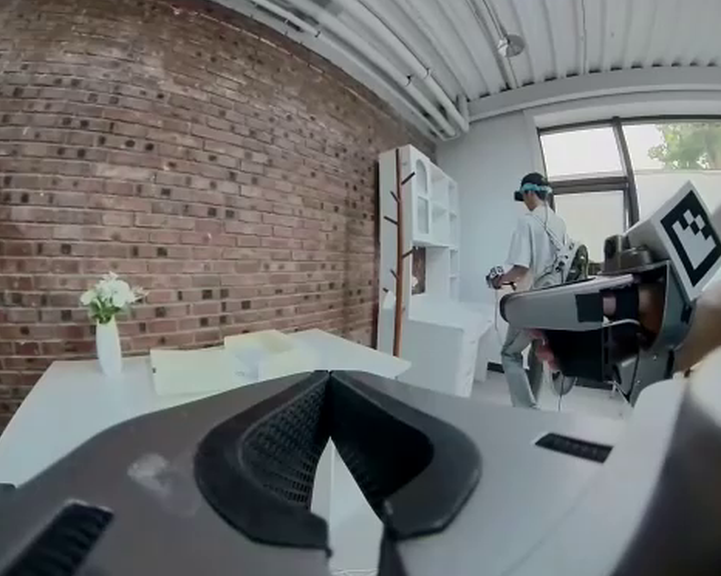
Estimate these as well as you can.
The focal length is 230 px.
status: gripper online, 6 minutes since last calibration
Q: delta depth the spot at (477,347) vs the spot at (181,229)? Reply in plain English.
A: Depth difference is 81.5 centimeters.
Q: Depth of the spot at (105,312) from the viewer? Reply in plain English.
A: Close to 43.0 centimeters.
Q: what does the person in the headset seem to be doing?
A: operating a robot with handheld gear
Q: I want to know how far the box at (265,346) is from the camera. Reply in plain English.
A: About 95.0 centimeters from the camera.
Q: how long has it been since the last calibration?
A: 6 minutes
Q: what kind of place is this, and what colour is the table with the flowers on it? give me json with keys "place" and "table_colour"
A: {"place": "indoor room", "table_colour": "white"}
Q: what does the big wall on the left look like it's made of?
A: brick
